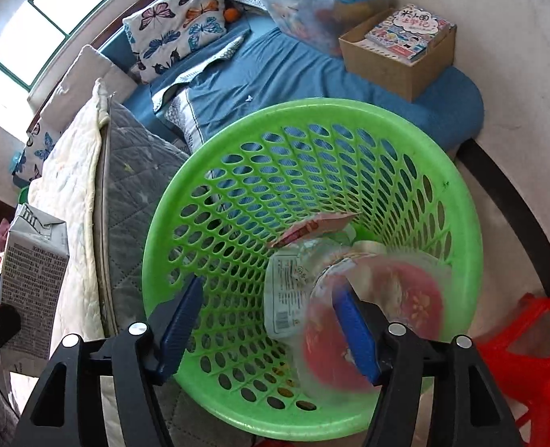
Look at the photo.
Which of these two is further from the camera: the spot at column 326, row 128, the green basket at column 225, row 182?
the green basket at column 225, row 182
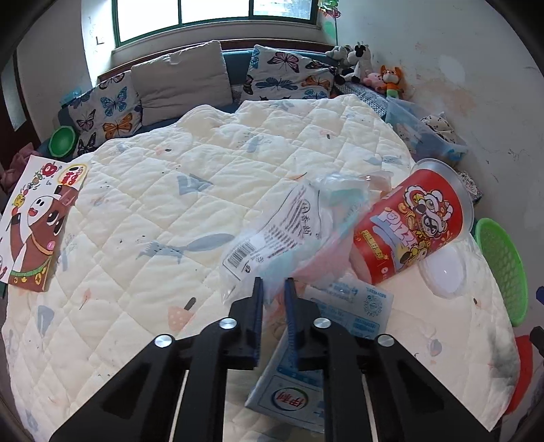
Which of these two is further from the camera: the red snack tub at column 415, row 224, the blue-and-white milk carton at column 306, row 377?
the red snack tub
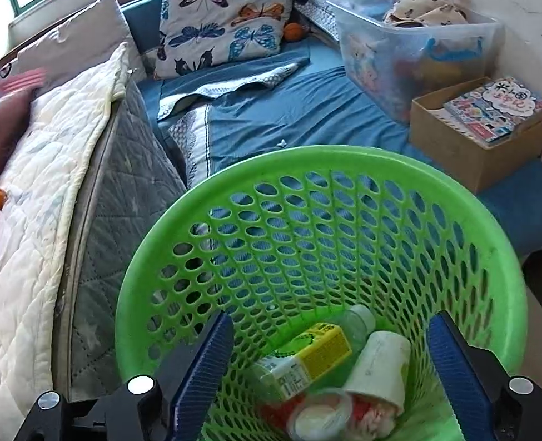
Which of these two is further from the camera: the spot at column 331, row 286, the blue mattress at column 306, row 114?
the blue mattress at column 306, row 114
